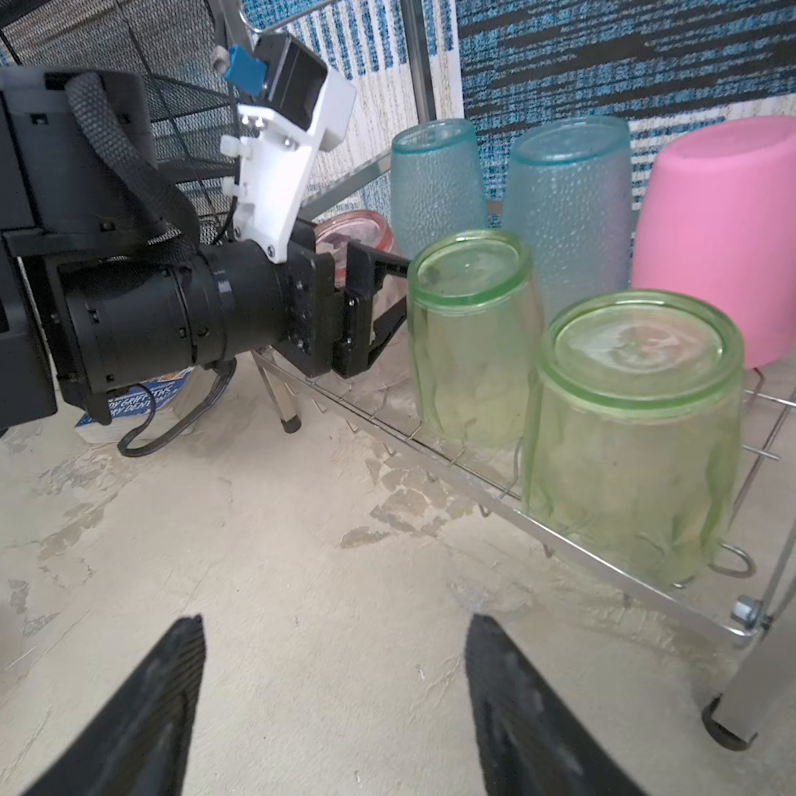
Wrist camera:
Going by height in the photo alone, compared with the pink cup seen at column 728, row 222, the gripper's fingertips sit lower.
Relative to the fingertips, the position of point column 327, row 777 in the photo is lower.
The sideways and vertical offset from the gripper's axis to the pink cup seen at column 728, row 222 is 18.7 centimetres right and 6.0 centimetres up.
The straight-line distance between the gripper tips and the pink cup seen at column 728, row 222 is 25.2 centimetres.
